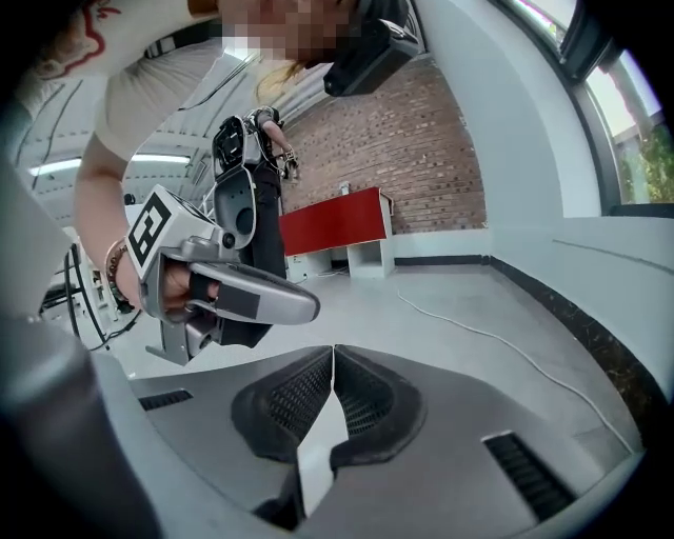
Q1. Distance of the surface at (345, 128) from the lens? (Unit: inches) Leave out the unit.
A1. 71.1

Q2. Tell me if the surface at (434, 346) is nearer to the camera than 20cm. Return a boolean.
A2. False

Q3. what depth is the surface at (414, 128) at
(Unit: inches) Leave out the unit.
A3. 56.7

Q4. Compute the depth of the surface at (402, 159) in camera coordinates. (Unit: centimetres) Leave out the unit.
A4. 161.4

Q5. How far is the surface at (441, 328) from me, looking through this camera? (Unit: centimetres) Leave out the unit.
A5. 57.6

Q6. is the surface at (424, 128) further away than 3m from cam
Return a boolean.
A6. False

